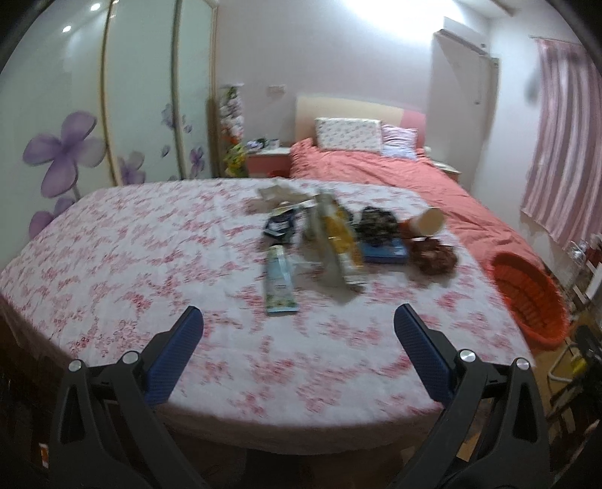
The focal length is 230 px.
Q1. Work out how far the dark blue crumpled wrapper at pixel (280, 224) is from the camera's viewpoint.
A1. Roughly 37.4 centimeters.

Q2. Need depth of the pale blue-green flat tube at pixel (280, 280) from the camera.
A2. 28.2 centimeters.

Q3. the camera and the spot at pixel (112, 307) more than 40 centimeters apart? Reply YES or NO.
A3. NO

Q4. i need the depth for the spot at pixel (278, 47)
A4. I'd say 169.9 centimeters.

